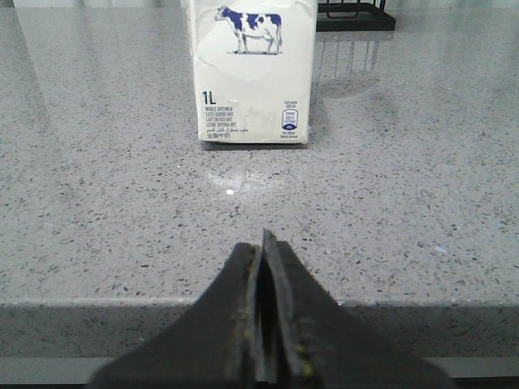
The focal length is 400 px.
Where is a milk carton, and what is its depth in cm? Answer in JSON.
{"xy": [251, 44], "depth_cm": 23.8}
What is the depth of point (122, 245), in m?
0.195
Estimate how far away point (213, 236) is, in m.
0.200
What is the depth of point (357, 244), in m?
0.195
